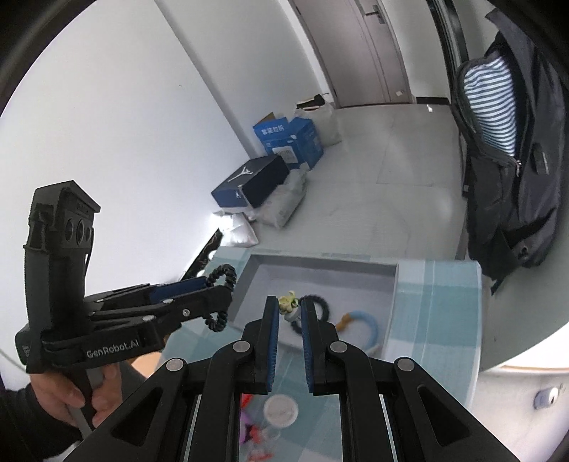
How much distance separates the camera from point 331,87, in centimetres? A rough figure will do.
185
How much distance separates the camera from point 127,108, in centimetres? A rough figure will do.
63
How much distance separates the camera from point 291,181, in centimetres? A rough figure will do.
111
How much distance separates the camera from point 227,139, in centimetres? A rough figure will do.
113
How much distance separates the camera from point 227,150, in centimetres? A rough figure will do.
114
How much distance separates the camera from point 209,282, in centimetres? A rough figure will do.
19
